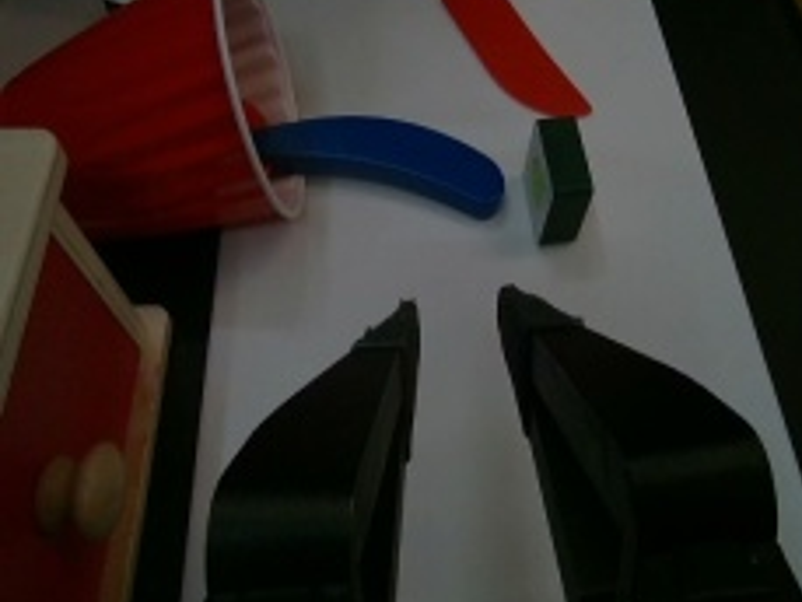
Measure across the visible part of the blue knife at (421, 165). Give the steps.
Actual size: about 11.0 cm
Opposite edges: (272, 129), (503, 185)
Size in the image = sqrt((503 - 272)^2 + (185 - 129)^2) = 238 px
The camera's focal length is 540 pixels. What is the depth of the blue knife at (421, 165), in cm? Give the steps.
Distance = focal length * actual size / size in the image = 540 * 11.0 / 238 = 25.0 cm
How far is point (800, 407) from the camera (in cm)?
23.4
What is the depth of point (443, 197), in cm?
26.1
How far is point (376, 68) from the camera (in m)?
0.30
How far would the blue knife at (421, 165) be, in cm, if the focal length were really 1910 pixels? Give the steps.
Distance = focal length * actual size / size in the image = 1910 * 11.0 / 238 = 88.3 cm
